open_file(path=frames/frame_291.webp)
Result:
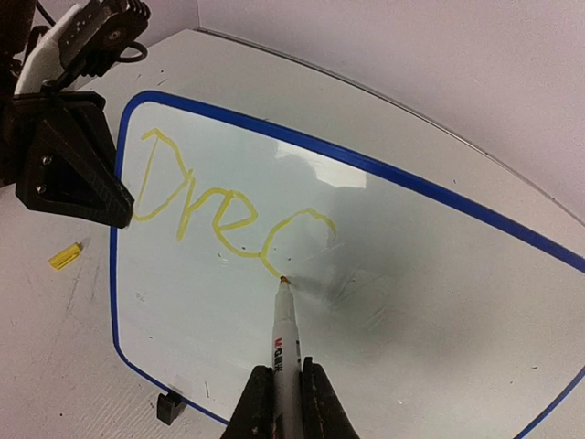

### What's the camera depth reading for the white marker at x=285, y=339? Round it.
~11 cm

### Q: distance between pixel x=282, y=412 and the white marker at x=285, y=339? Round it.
~4 cm

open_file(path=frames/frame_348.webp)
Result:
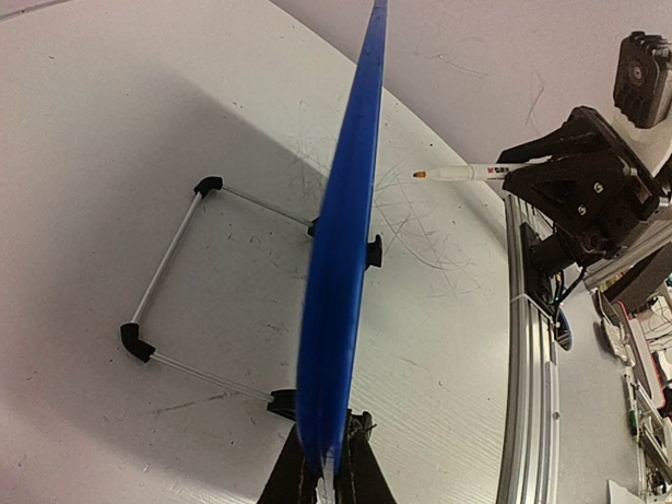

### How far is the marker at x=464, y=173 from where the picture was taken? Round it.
~21 cm

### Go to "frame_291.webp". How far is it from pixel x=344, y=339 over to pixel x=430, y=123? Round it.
~46 cm

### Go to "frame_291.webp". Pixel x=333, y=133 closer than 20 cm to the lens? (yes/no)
no

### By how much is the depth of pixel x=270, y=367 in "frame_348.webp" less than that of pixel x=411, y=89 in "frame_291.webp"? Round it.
23 cm

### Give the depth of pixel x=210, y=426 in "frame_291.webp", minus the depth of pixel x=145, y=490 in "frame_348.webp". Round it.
6 cm

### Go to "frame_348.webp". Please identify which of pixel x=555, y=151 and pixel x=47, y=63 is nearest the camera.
pixel x=555, y=151

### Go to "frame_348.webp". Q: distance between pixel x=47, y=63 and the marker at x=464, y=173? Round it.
~38 cm

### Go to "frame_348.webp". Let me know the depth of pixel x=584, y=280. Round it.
~76 cm

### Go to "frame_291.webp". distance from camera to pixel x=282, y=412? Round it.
~7 cm

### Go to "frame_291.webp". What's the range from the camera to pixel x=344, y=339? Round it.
~15 cm

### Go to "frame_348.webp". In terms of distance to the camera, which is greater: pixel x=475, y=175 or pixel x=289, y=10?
pixel x=289, y=10

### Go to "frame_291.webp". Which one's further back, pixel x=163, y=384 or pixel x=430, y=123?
pixel x=430, y=123

